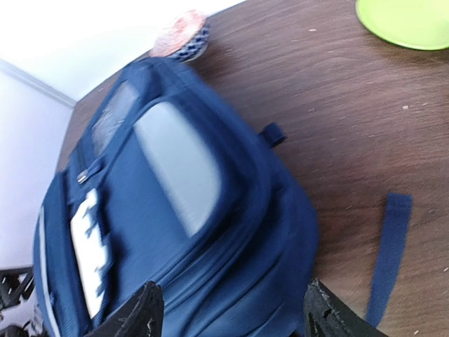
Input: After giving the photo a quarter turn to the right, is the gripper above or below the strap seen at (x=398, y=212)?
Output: Above.
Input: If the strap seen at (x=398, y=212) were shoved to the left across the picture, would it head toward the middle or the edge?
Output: The middle.
